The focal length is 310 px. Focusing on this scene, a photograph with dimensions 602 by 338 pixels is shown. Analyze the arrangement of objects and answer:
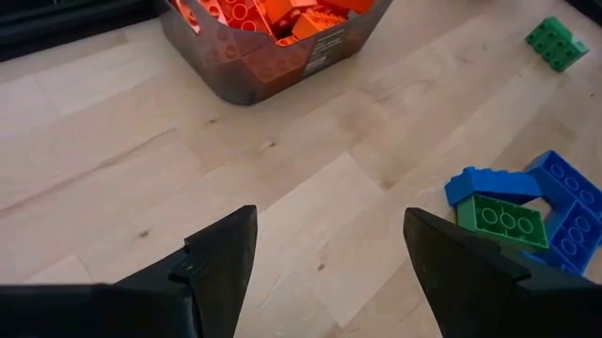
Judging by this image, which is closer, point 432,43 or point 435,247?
point 435,247

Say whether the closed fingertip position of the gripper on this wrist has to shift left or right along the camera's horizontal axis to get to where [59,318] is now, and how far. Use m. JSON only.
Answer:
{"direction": "left", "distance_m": 0.040}

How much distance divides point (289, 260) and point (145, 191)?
0.366 ft

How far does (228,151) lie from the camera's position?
24.0 centimetres

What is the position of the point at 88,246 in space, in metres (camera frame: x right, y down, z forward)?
(-0.134, 0.046, 0.189)

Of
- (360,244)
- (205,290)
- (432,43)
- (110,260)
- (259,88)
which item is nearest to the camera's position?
(205,290)

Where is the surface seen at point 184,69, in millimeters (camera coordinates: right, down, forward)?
(-104, -91, 266)

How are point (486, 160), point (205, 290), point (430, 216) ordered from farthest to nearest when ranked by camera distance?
point (486, 160) > point (430, 216) > point (205, 290)

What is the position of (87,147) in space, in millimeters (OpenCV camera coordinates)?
(-155, -18, 216)

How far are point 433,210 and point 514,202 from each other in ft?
0.235

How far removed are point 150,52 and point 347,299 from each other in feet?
0.855

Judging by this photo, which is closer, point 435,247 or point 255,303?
point 435,247

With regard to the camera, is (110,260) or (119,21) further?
(119,21)

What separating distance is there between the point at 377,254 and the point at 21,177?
0.817 ft

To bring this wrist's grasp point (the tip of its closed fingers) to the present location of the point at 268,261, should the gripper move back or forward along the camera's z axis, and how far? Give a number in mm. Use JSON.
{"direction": "forward", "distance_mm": 99}

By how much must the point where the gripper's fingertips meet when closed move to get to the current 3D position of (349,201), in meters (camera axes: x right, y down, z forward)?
(0.027, 0.004, 0.133)

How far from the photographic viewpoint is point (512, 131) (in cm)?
32.4

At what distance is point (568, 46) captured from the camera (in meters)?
0.375

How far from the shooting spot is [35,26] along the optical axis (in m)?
0.230

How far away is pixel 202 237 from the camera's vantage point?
0.081 meters

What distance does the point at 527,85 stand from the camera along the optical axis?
370 mm

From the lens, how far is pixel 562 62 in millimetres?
386

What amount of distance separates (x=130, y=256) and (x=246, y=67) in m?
0.151

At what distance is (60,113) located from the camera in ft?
0.732

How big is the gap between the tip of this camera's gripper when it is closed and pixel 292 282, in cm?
11.2

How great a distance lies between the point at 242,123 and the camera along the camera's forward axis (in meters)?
0.255

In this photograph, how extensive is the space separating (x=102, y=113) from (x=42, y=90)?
0.047 m
